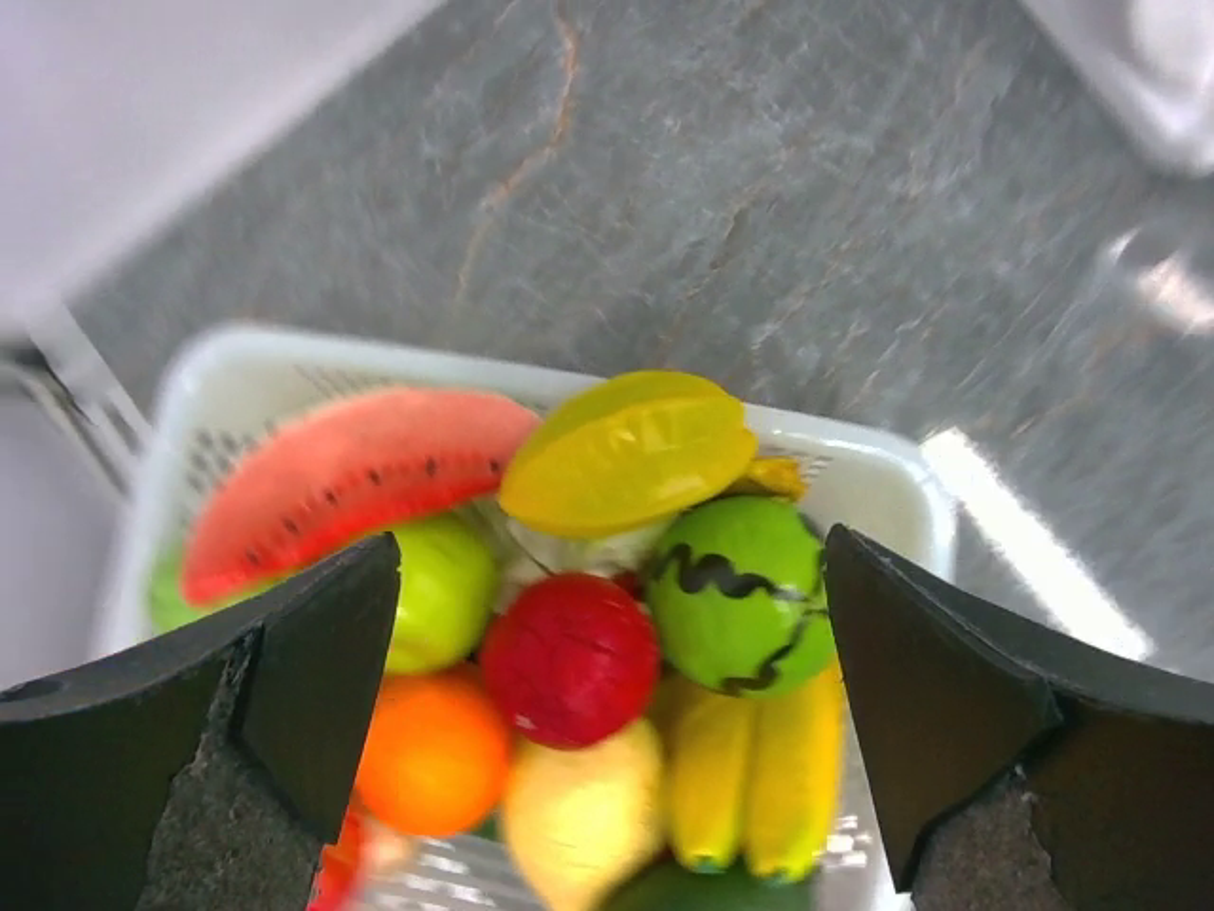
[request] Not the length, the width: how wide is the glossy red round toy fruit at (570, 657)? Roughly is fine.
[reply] 65 millimeters.
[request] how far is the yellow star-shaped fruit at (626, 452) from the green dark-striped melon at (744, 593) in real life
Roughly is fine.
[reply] 69 millimeters.
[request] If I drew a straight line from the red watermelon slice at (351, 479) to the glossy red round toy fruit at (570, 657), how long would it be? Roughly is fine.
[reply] 111 millimeters.
